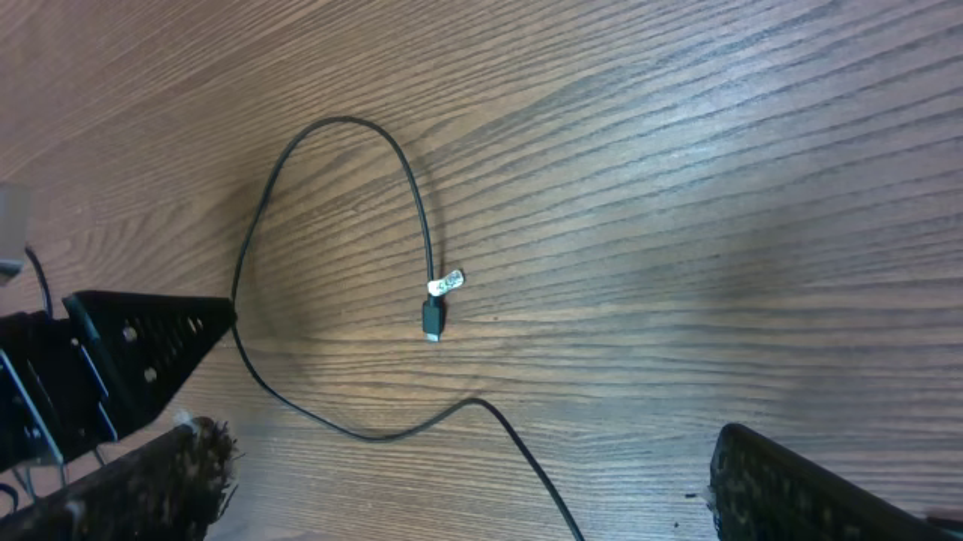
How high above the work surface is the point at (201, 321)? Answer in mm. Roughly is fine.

It's 92 millimeters up.

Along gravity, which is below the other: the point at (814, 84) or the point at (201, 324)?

The point at (814, 84) is lower.

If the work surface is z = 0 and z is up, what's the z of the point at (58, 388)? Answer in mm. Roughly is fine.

Its height is 163 millimeters.

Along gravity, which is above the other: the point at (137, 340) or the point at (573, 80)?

The point at (137, 340) is higher.

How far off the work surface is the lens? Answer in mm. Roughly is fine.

It's 262 millimeters up.

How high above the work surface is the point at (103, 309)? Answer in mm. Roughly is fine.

It's 142 millimeters up.

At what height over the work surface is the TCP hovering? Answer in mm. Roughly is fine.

The drop is 183 millimeters.

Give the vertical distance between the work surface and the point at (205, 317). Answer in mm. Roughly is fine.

It's 92 millimeters up.

